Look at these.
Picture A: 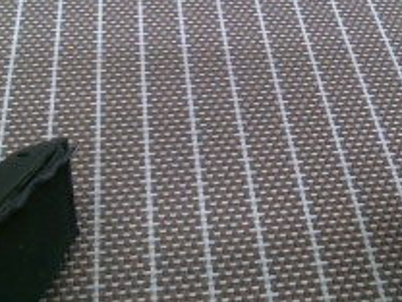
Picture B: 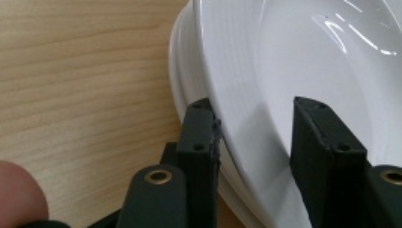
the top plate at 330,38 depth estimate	19.4 cm.
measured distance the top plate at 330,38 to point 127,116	12.9 cm.
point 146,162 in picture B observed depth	16.4 cm.
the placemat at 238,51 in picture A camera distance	12.8 cm.
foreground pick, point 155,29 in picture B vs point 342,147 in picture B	Point 342,147 in picture B.
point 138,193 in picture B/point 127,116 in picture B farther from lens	Point 127,116 in picture B.
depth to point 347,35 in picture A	13.2 cm.
